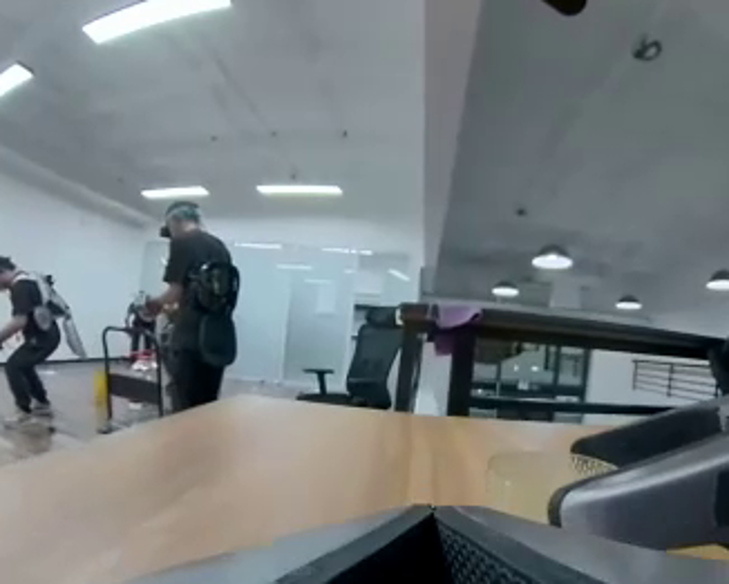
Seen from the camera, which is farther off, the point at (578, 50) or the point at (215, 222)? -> point at (215, 222)
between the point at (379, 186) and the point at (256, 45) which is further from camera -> point at (379, 186)
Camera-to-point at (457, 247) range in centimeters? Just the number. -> 605
